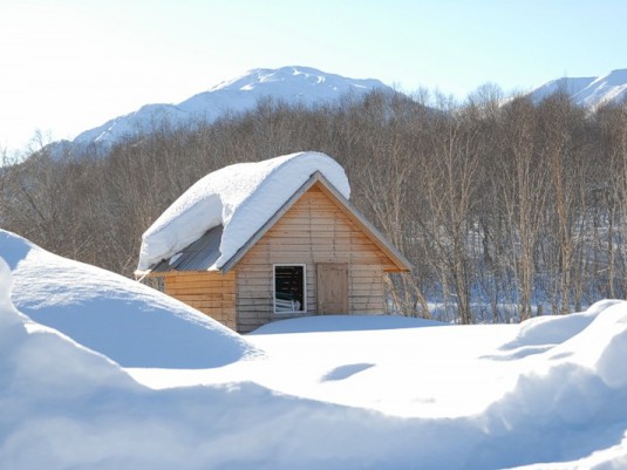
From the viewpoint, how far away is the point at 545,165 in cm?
4778

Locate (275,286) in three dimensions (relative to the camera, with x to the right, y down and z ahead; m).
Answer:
(-1.11, 1.53, 27.37)

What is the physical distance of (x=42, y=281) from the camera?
27.3ft

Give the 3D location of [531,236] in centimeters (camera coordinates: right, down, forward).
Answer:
(828, 4, 3488)

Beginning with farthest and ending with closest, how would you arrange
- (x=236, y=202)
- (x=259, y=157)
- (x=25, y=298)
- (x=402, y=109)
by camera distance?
(x=402, y=109), (x=259, y=157), (x=236, y=202), (x=25, y=298)

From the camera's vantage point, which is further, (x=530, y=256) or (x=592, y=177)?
(x=592, y=177)

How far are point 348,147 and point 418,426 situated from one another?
47.9m

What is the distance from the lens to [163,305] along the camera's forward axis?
877cm

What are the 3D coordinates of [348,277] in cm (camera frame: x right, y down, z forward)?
(100, 120, 2612)

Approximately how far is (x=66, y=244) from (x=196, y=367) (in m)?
44.3

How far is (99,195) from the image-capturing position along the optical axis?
63.9m

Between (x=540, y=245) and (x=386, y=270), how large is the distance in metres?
26.1

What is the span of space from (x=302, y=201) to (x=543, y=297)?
2547 cm

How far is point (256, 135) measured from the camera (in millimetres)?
57824

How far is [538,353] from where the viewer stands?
961cm

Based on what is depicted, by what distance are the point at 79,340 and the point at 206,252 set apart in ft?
59.6

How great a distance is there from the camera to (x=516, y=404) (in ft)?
22.2

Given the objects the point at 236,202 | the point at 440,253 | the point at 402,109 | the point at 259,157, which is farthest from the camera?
the point at 402,109

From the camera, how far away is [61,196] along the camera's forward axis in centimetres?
6090

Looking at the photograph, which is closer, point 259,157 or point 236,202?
point 236,202

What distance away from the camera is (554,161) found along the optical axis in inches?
1282

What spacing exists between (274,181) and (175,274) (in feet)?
15.9

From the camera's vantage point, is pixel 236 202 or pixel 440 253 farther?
pixel 440 253
